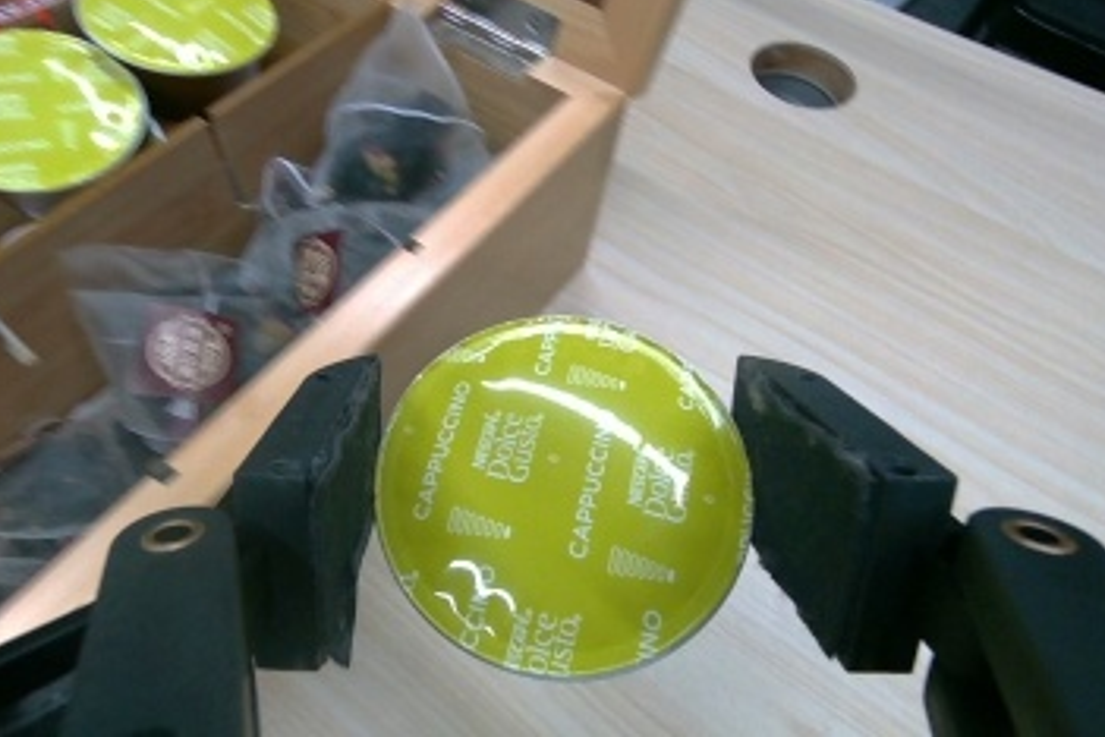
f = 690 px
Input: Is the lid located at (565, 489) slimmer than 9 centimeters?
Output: Yes.
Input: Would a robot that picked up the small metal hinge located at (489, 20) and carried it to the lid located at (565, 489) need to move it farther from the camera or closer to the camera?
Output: closer
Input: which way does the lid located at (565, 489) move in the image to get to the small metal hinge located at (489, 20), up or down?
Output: up
